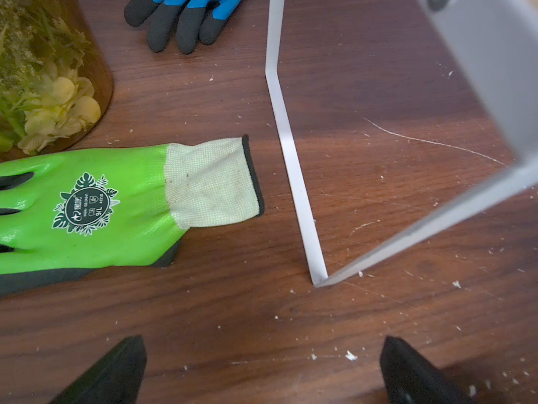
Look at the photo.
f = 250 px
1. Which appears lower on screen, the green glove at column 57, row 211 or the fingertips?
The fingertips.
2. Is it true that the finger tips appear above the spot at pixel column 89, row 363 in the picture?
Yes.
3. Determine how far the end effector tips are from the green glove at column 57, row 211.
Approximately 165 mm.
